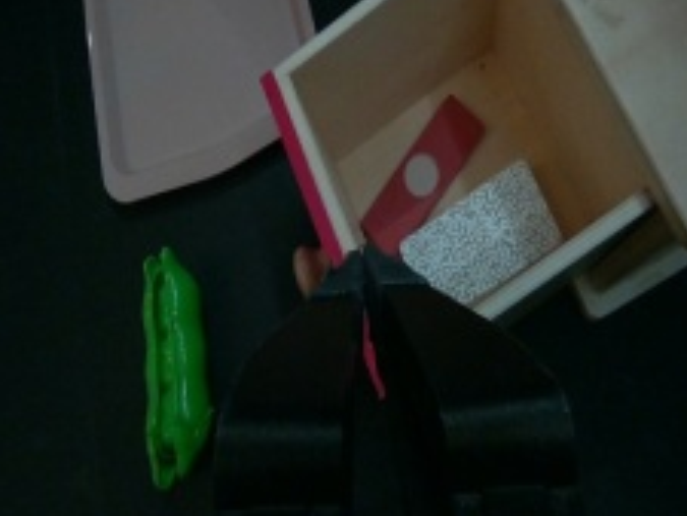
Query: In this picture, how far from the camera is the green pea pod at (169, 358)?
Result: 24.3 centimetres
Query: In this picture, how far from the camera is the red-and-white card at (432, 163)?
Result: 26.6 centimetres
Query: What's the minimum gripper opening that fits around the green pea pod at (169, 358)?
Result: 3.0 centimetres
